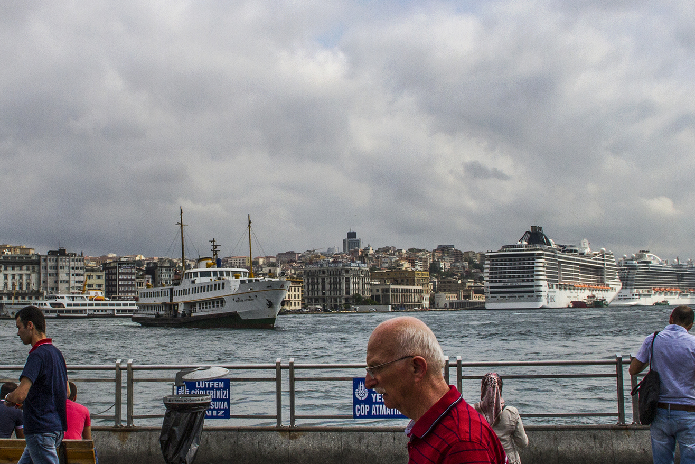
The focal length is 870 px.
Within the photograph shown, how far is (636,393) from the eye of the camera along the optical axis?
888cm

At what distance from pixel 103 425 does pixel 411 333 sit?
9.07 metres

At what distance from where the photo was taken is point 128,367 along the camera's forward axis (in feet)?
36.2

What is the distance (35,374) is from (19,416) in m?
2.69

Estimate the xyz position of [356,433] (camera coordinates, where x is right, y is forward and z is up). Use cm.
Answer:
(10, 1071, -245)

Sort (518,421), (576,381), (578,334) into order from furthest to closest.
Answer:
(578,334), (576,381), (518,421)

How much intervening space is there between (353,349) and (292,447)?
45267mm

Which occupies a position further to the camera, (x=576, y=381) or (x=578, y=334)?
(x=578, y=334)

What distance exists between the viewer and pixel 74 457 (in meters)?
7.35

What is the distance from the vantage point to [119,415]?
11.3 m

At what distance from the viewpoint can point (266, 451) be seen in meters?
10.6

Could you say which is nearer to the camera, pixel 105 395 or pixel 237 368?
pixel 237 368

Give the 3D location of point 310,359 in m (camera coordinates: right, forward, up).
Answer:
(-2.08, 48.31, -7.04)

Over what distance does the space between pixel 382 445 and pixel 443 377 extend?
8.02 meters

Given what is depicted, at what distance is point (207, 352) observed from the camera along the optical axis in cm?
5478

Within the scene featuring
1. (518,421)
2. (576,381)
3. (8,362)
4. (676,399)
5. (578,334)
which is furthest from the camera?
(578,334)

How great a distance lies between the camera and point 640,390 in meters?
6.88

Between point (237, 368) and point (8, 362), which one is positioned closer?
point (237, 368)

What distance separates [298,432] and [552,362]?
3132 mm

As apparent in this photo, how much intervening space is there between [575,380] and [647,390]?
31341mm

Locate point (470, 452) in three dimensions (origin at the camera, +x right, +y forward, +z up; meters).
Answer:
(0.35, 2.59, -0.64)

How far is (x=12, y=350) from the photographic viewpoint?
5638 cm

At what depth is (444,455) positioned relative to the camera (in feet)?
8.56
